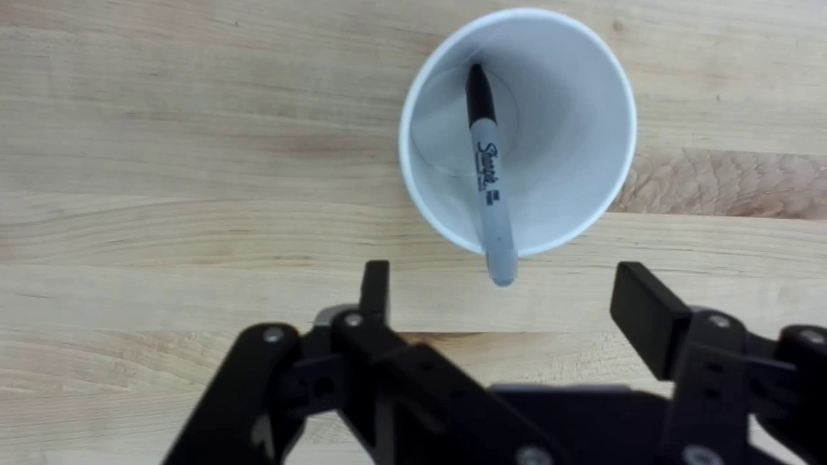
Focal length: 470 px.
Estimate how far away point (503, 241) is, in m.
0.174
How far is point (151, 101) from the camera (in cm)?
25.2
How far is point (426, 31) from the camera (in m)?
0.256
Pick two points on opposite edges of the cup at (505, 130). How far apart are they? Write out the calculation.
Physical span: about 8.7 cm
Edges: (400, 124), (635, 139)
Apparent span = sqrt((635 - 400)^2 + (139 - 124)^2) = 235 px
